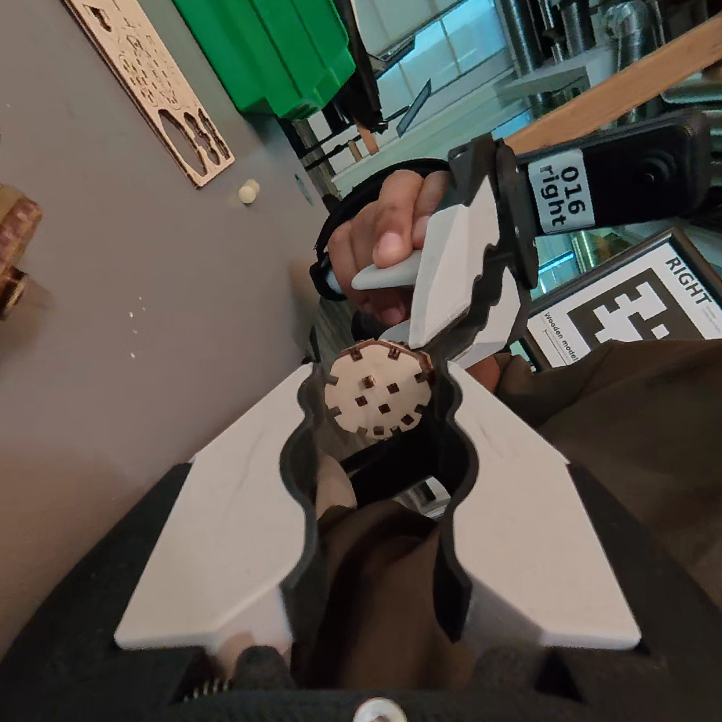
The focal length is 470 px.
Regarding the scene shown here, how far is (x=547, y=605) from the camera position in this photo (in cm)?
6.2

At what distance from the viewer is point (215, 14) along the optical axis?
0.381m

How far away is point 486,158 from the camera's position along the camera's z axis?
21.7cm

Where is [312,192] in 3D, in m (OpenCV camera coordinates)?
(-0.049, -0.183, 0.559)

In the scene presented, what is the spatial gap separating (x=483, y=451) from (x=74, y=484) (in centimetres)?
9.0

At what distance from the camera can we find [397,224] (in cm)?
20.4

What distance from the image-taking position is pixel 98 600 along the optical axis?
6.6cm

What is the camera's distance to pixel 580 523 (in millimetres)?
75

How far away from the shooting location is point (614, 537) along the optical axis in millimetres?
72

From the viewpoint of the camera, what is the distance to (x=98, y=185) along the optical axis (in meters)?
0.174

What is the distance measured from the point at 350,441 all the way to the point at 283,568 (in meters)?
0.529

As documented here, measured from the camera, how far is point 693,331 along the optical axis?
71.0 cm

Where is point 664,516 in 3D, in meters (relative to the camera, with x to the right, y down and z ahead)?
(0.156, 0.081, 0.220)

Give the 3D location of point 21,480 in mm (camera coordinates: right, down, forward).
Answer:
(-67, 25, 96)
